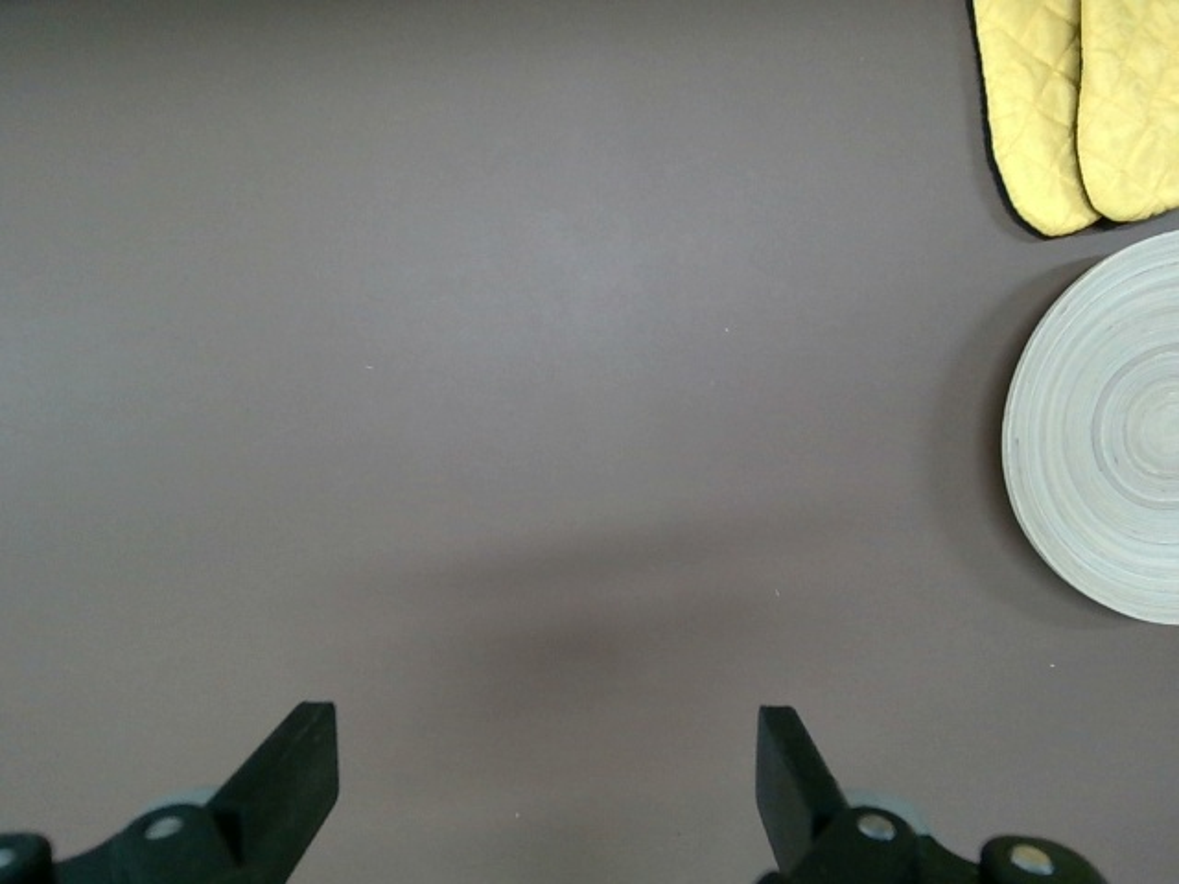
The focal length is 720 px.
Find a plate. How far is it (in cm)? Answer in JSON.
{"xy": [1091, 418], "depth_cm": 55.2}
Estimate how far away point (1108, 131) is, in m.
0.518
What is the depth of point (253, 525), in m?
0.567
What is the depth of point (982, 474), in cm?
56.6
